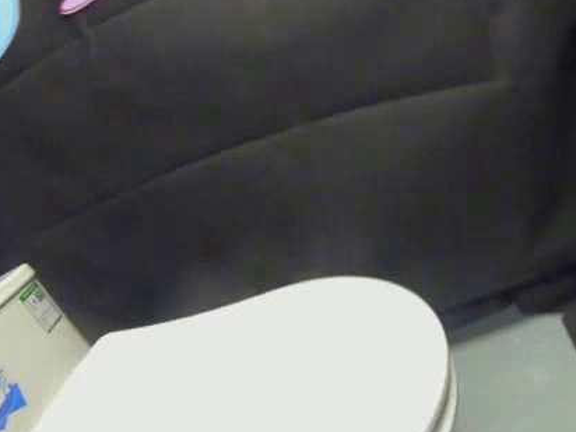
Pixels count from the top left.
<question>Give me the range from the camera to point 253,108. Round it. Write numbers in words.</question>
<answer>eighty-one centimetres</answer>
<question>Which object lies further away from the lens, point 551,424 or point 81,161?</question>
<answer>point 81,161</answer>
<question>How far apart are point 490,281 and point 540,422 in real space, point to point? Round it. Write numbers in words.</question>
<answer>thirty-six centimetres</answer>
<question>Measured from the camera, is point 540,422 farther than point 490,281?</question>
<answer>no</answer>
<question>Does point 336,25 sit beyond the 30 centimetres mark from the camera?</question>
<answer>yes</answer>
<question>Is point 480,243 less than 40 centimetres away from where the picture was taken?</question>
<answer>no</answer>
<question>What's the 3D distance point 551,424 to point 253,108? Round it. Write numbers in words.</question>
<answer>eighty-six centimetres</answer>
